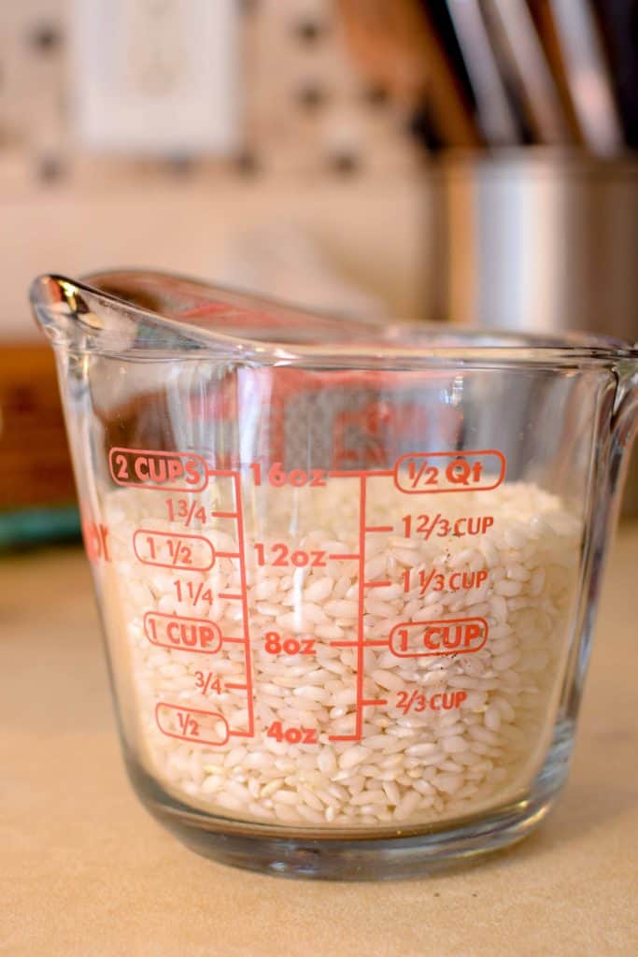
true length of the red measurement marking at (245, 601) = 5 centimeters.
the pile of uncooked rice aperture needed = 9 centimeters.
